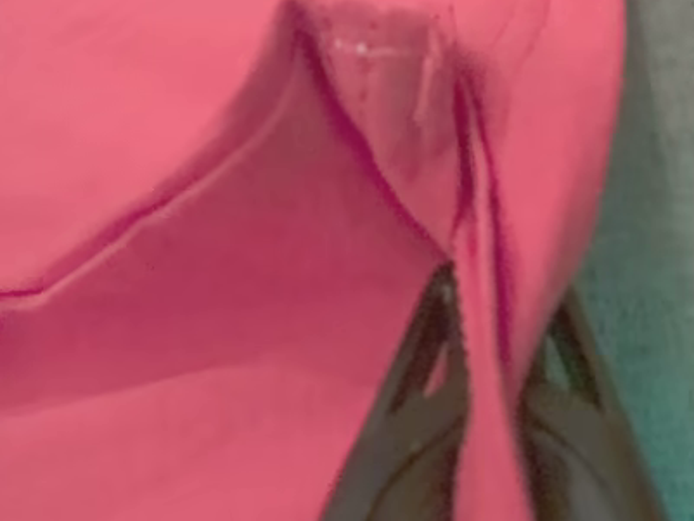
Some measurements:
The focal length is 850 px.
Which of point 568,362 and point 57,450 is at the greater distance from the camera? point 57,450
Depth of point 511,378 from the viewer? 84 millimeters
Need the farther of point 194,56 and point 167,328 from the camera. point 194,56
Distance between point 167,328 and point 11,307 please 28 millimeters
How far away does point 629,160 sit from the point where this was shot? 130 millimeters
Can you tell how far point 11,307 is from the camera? 147 millimeters
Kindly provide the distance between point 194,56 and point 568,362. 125 millimeters
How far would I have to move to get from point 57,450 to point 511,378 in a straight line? 85 millimeters
